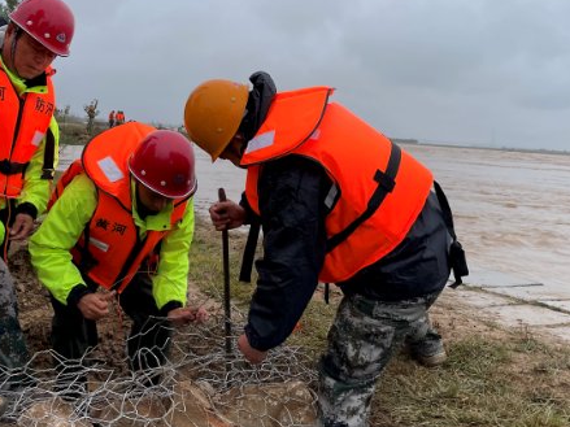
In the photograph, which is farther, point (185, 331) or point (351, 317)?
point (185, 331)

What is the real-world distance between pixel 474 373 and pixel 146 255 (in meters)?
1.93

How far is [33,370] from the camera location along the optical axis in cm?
368

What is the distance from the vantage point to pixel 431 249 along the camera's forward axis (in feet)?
11.2

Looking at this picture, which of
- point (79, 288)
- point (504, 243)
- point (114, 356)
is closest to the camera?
point (79, 288)

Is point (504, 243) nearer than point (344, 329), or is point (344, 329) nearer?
point (344, 329)

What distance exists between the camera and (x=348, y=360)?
3.41m

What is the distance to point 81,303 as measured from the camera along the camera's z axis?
3561 mm

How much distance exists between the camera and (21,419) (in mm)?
2946

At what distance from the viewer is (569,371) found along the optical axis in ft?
13.7

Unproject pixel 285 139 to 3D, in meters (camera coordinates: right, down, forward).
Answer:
(0.00, -0.31, 3.00)

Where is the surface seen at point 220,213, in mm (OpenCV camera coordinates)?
(-343, -1, 3730)

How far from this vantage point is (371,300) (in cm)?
340

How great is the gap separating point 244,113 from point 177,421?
138 centimetres

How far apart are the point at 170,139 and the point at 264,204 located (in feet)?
2.68

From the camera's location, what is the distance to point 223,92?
10.4 ft

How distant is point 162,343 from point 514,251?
244 inches

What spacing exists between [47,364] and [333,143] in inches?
95.6

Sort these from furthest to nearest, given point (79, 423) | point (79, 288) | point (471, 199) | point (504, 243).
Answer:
point (471, 199) → point (504, 243) → point (79, 288) → point (79, 423)

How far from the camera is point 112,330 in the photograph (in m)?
4.87

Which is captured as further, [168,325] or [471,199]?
[471,199]

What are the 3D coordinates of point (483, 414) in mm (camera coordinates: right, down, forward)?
(901, 918, 3445)

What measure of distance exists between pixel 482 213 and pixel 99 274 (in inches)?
400
